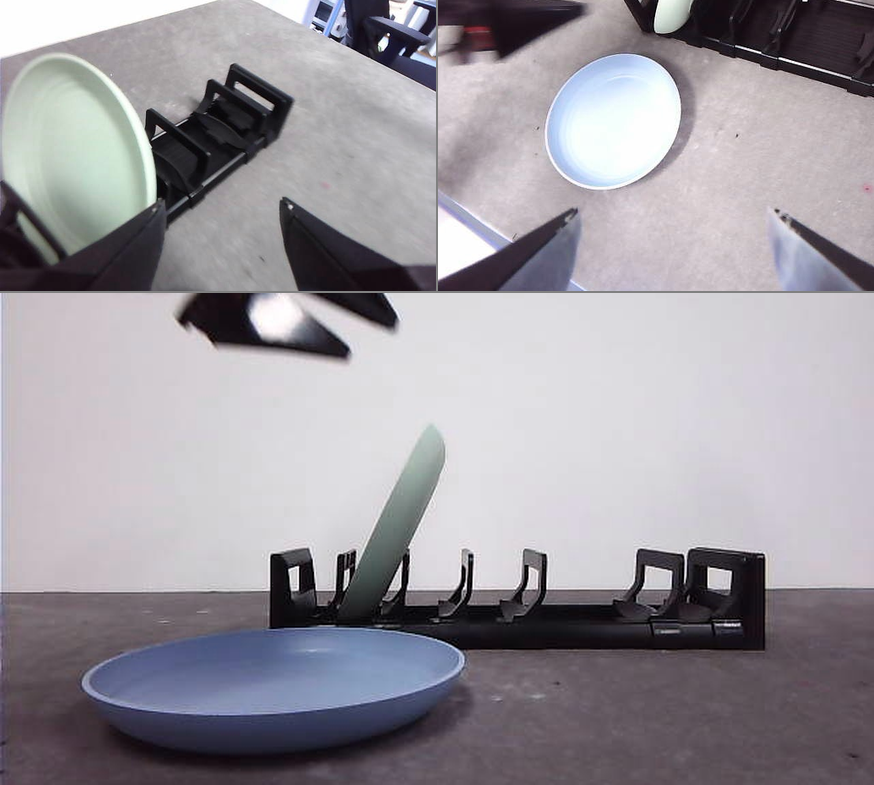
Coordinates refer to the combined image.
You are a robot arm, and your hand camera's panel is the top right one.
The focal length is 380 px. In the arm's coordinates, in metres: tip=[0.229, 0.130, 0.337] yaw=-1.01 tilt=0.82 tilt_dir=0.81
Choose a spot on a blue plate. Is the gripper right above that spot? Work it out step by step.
Blue plate: at (614, 121)
Where the gripper would land: (752, 284)
Offset right in the image ≈ -0.177 m
Offset up in the image ≈ 0.216 m
Image right, in the arm's axes = (cos(yaw), sin(yaw)) = (cos(-1.01), sin(-1.01)) = (0.532, -0.847)
Image up, in the arm's axes = (-sin(yaw), cos(yaw)) = (0.847, 0.532)
Move = offset right × image right + offset up × image up = -0.177 × (0.532, -0.847) + 0.216 × (0.847, 0.532) = (0.089, 0.265) m
Target = tip + move = (0.229, 0.130) + (0.089, 0.265) = (0.318, 0.395) m
Length of the move = √(0.089² + 0.265²) = 0.280 m
Lined up (within 0.02 m)? 0.280 ≥ 0.02, so no
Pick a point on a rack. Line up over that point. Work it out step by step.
Rack: at (801, 26)
Where the gripper would land: (752, 284)
Offset right in the image ≈ 0.085 m
Offset up in the image ≈ 0.315 m
Image right, in the arm's axes = (cos(yaw), sin(yaw)) = (cos(-1.01), sin(-1.01)) = (0.532, -0.847)
Image up, in the arm's axes = (-sin(yaw), cos(yaw)) = (0.847, 0.532)
Move = offset right × image right + offset up × image up = 0.085 × (0.532, -0.847) + 0.315 × (0.847, 0.532) = (0.312, 0.096) m
Target = tip + move = (0.229, 0.130) + (0.312, 0.096) = (0.541, 0.226) m
Length of the move = √(0.312² + 0.096²) = 0.326 m
Lined up before the move (within 0.02 m)? 0.326 ≥ 0.02, so no
